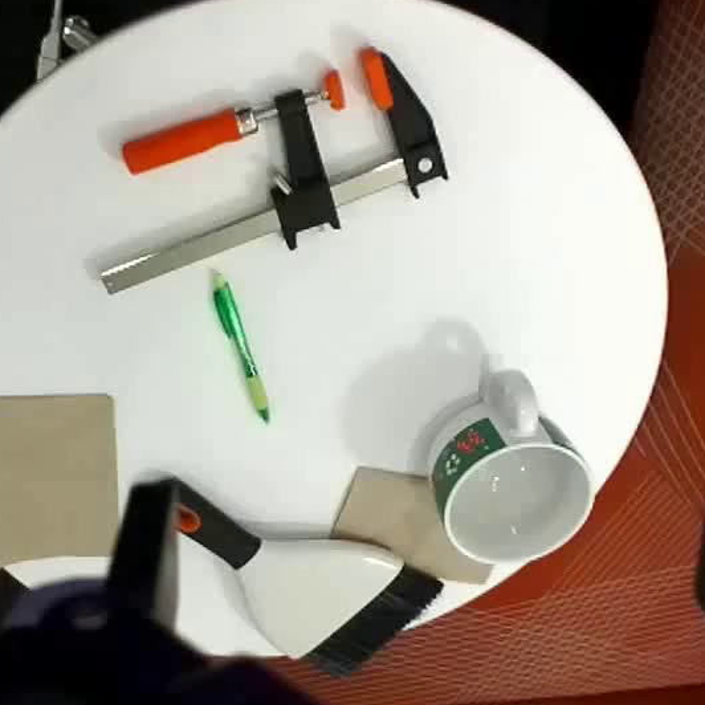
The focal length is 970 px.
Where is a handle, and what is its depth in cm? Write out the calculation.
Location: (195, 137)
Edge pixels: (125, 160), (237, 123)
Span in pixels = sqrt((237 - 125)**2 + (160 - 123)**2) = 118 px
Physical span ~ 7.8 cm
Distance from the camera = focal length * physical span / span in pixels = 970 * 7.8 / 118 = 64.1 cm
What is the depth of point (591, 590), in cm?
133.6
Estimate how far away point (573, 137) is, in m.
0.686
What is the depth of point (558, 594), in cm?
133.1
